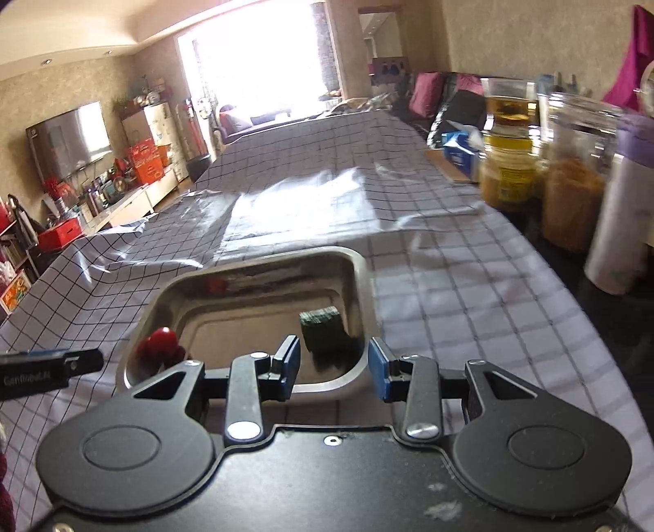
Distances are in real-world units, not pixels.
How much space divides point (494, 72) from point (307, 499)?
2.825 metres

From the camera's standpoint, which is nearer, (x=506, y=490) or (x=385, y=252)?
(x=506, y=490)

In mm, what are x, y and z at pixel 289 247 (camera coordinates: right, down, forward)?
(-58, -27, 387)

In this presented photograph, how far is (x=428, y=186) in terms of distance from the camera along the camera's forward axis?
0.501 meters

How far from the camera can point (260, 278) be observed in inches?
13.19

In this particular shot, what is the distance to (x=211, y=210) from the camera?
60.4 cm

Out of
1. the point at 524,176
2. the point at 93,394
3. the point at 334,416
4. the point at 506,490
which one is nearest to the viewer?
the point at 506,490

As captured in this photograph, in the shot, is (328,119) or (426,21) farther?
(426,21)

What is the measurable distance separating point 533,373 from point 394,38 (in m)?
4.561

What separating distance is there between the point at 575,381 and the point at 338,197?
41.9 cm

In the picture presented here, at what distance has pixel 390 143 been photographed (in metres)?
0.700

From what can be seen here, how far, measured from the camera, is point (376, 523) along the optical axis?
34 millimetres

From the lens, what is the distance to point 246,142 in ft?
2.642

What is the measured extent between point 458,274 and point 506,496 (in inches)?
11.66

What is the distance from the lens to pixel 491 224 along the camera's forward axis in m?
0.372

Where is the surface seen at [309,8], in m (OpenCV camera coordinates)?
(-0.350, -3.525, 3.017)

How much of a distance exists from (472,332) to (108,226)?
3.113 meters

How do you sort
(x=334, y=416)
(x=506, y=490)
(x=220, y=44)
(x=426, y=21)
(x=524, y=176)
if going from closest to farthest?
(x=506, y=490), (x=334, y=416), (x=524, y=176), (x=426, y=21), (x=220, y=44)

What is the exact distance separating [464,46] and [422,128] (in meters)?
1.046

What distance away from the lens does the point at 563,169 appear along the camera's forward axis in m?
0.270

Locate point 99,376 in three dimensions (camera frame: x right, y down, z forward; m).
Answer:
(-0.283, 0.129, 0.267)

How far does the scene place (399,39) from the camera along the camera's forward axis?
128.69 inches
